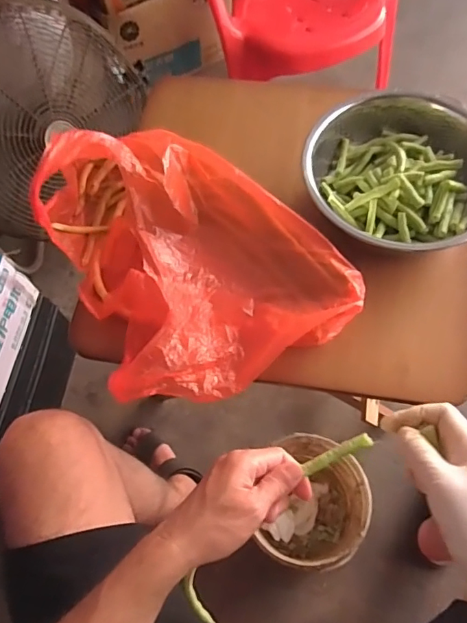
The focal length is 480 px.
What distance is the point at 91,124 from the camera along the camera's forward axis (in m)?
1.034

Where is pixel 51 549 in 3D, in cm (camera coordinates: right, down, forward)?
(-18.0, 23.6, 47.4)

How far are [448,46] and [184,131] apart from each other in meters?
1.194

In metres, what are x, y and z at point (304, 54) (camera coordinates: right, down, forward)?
(0.167, -0.598, 1.143)

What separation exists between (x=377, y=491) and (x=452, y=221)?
54.9 centimetres

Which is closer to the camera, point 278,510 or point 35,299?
point 278,510

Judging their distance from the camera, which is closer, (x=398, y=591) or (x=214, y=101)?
(x=214, y=101)

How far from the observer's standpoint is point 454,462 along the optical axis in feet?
1.205

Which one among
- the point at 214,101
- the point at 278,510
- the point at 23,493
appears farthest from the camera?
the point at 214,101

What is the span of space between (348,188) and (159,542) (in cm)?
48.1

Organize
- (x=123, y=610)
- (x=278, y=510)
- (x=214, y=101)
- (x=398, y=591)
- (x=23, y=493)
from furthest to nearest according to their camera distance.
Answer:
(x=398, y=591) → (x=214, y=101) → (x=23, y=493) → (x=278, y=510) → (x=123, y=610)

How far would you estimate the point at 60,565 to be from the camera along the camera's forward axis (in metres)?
0.477

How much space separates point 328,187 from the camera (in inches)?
25.03

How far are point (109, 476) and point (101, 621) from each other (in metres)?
0.188

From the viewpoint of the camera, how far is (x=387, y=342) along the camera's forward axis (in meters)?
0.547

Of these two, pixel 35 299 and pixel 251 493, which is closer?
pixel 251 493

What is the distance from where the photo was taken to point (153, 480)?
64.7 centimetres

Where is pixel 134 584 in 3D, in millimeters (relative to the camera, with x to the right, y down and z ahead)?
(-74, 204, 355)

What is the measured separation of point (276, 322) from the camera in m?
0.509

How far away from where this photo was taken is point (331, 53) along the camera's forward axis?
3.796 ft

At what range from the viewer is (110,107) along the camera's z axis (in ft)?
3.432

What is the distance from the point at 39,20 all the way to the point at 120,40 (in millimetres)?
349

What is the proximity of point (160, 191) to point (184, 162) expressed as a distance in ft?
0.168
